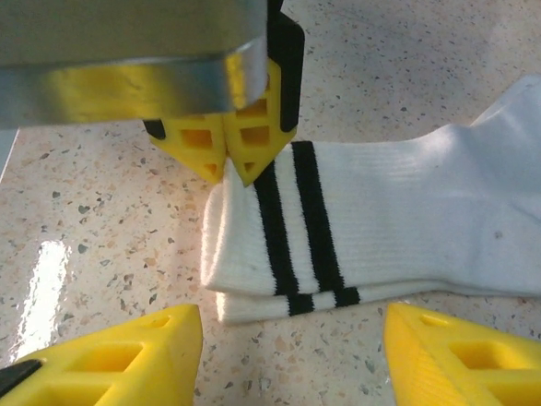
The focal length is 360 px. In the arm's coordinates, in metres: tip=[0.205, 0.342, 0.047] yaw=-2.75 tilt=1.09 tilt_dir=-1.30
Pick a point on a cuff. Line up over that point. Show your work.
Cuff: pixel (258, 240)
Where the gripper would land: (267, 352)
Gap right in the image ≈ -0.006 m
Gap up in the image ≈ 0.039 m
Image right, in the arm's axes = (cos(yaw), sin(yaw)) = (cos(-2.75), sin(-2.75)) = (-0.924, -0.382)
Image up, in the arm's axes = (-sin(yaw), cos(yaw)) = (0.382, -0.924)
Move = gap right × image right + gap up × image up = -0.006 × (-0.924, -0.382) + 0.039 × (0.382, -0.924) = (0.020, -0.034) m
Goal = tip + move = (0.205, 0.342) + (0.020, -0.034) = (0.225, 0.308) m
Distance to move = √(0.020² + (-0.034)²) = 0.039 m
Lined up before the move (within 0.02 m)? 0.039 ≥ 0.02, so no
